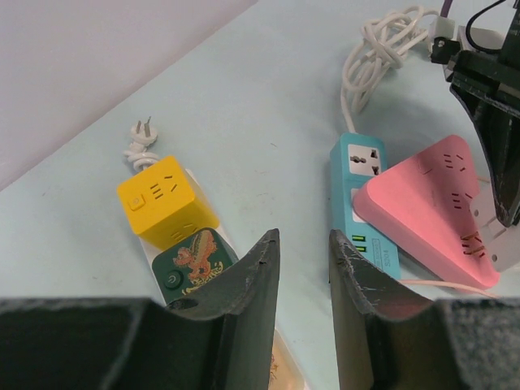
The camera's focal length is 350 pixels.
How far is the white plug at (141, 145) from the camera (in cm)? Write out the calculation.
Real span ≈ 4.4 cm
Endpoints: (124, 154), (157, 137)
Span in the image = sqrt((157 - 124)^2 + (154 - 137)^2) = 37 px
Distance from the camera = focal length * real span / span in the image = 350 * 4.4 / 37 = 41.6 cm
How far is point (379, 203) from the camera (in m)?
0.29
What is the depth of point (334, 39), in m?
0.49
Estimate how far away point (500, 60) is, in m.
0.24
